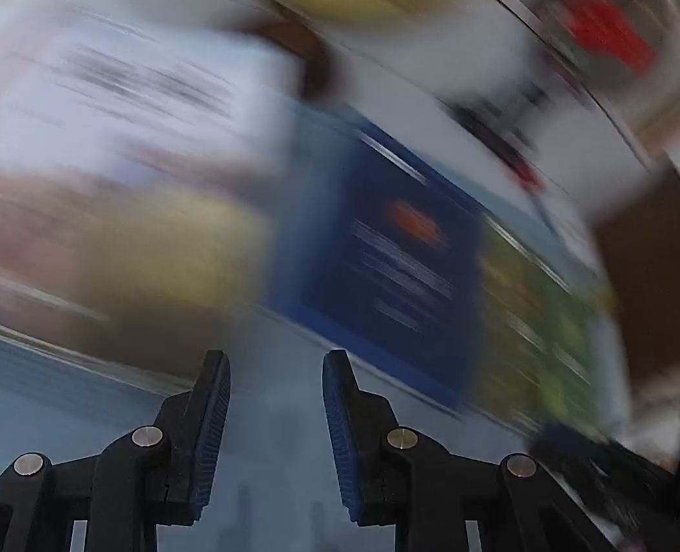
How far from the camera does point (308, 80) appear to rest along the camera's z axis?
323 mm

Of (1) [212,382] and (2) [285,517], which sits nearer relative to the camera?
(1) [212,382]

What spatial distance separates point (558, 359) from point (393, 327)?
243 mm

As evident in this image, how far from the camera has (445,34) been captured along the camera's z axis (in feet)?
1.37

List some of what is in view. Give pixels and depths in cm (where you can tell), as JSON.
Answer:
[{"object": "dark blue book", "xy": [384, 249], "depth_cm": 28.7}, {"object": "green book", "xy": [540, 320], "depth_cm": 38.4}, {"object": "light blue mat", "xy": [20, 411], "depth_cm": 12.4}, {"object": "red ornament", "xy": [604, 28]}]

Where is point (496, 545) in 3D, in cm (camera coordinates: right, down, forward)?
(3.0, 4.8, 5.6)

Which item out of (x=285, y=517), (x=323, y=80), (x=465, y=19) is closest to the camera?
(x=285, y=517)

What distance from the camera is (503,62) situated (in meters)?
0.45

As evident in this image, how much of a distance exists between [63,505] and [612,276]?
85.4cm

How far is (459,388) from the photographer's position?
27.7 centimetres

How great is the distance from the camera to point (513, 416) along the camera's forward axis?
0.996ft

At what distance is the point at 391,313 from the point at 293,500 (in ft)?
0.44

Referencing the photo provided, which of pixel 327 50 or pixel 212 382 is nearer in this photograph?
pixel 212 382

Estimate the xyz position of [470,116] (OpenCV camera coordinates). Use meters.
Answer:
(0.184, -0.211, 0.494)

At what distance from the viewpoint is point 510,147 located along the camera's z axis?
0.52 meters

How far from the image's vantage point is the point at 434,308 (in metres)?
0.29

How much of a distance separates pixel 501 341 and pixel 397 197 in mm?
153

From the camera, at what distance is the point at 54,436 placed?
0.13m
